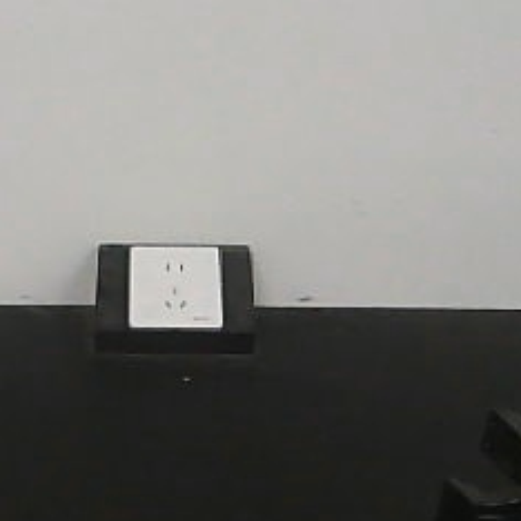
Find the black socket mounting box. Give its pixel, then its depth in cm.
(239, 335), 99.2 cm
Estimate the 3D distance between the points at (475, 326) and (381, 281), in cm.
9.7
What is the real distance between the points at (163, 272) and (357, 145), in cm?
21.4
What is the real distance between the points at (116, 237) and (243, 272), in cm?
12.7
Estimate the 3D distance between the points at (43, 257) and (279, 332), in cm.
23.8
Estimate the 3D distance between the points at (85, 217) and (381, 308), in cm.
30.4
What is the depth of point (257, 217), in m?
1.04
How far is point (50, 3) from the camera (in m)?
0.95
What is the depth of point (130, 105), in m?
1.00
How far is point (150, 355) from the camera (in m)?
0.99
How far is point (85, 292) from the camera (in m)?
1.07
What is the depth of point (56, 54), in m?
0.98
